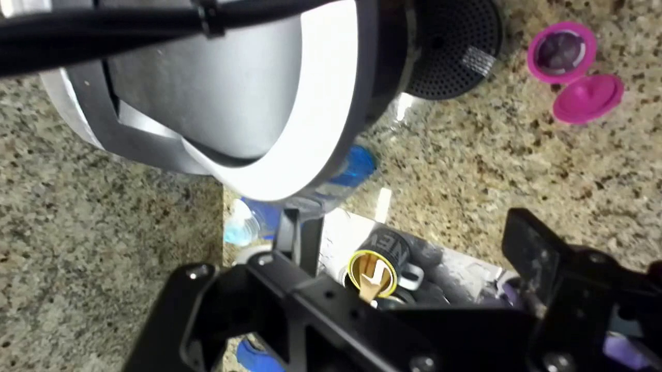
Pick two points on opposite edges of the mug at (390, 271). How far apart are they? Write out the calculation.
Physical size ≈ 12.1 cm
Edge pixels: (360, 246), (413, 290)
Apparent size = √((413 - 360)² + (290 - 246)²) = 69 px
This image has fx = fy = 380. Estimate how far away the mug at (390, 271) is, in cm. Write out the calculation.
Distance = focal length × physical size / apparent size = 380 × 12.1 / 69 = 66.6 cm
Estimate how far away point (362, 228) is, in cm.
73.8
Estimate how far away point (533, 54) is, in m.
0.349
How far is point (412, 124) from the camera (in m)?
0.469
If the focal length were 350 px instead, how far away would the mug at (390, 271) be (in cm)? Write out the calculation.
Distance = focal length × physical size / apparent size = 350 × 12.1 / 69 = 61.4 cm
